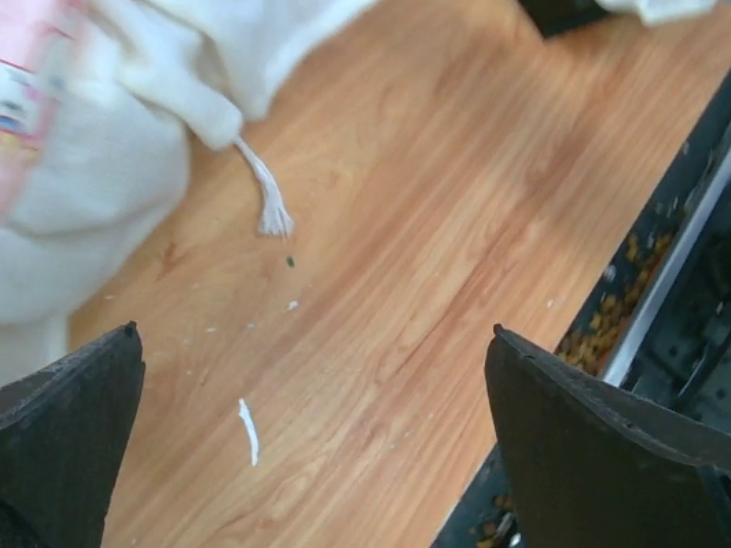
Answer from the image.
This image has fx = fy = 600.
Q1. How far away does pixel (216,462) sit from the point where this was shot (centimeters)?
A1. 29.0 centimeters

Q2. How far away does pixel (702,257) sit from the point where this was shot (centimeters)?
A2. 42.9 centimeters

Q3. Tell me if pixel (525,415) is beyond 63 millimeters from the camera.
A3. Yes

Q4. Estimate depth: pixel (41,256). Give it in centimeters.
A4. 17.8 centimeters

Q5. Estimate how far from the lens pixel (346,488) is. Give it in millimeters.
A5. 307 millimeters

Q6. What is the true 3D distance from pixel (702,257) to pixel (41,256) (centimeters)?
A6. 41.8 centimeters

